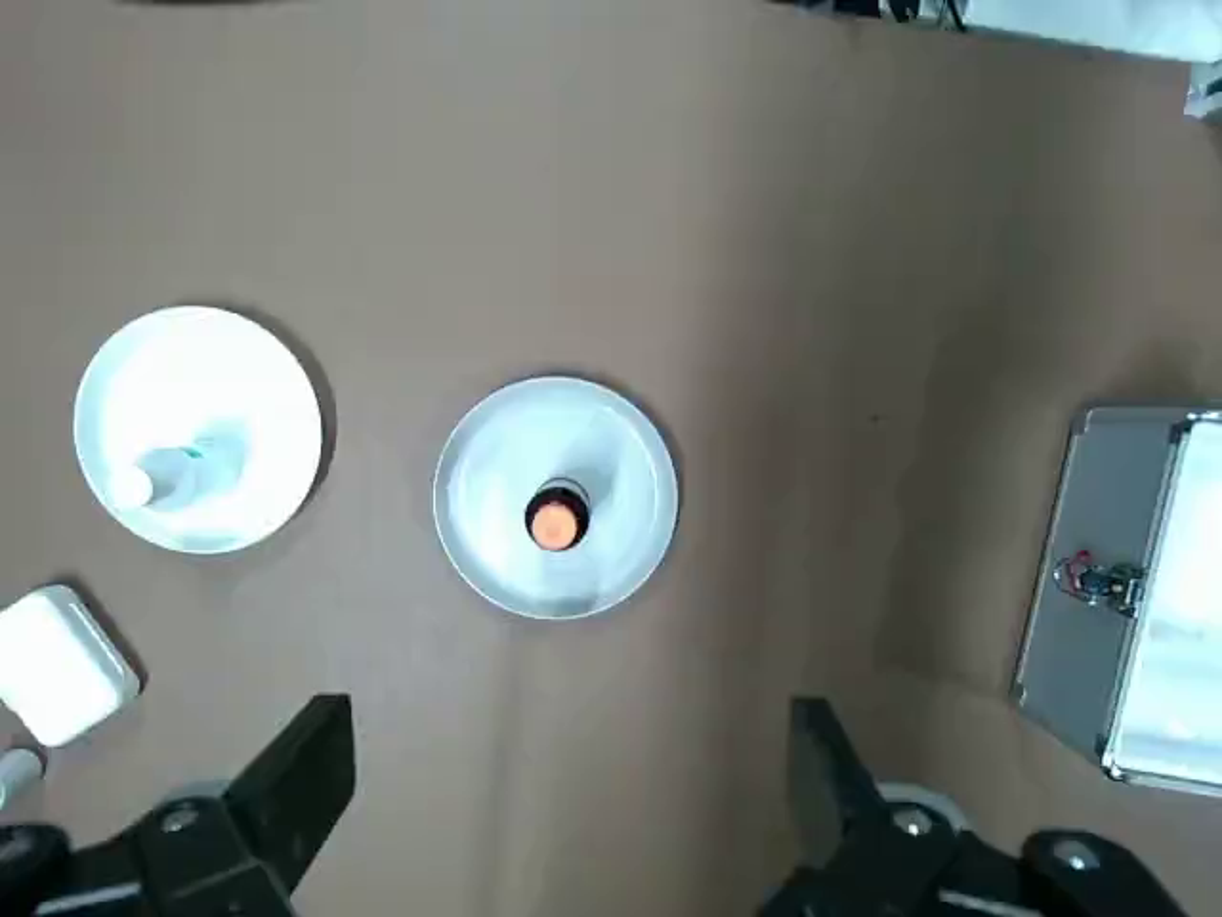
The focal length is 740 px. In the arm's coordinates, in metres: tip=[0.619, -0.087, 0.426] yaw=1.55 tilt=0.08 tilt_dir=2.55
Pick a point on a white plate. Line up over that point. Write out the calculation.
White plate: pixel (548, 428)
Where the gripper would land: (588, 514)
Offset right in the picture ≈ -0.029 m
Offset up in the picture ≈ 0.058 m
Picture right, in the arm's axes = (cos(yaw), sin(yaw)) = (cos(1.55), sin(1.55)) = (0.021, 1.000)
Picture up, in the arm's axes = (-sin(yaw), cos(yaw)) = (-1.000, 0.021)
Move = offset right × picture right + offset up × picture up = -0.029 × (0.021, 1.000) + 0.058 × (-1.000, 0.021) = (-0.059, -0.028) m
Goal = tip + move = (0.619, -0.087) + (-0.059, -0.028) = (0.560, -0.115) m
Distance to move = √((-0.059)² + (-0.028)²) = 0.065 m
Already lined up (within 0.02 m)? 0.065 ≥ 0.02, so no
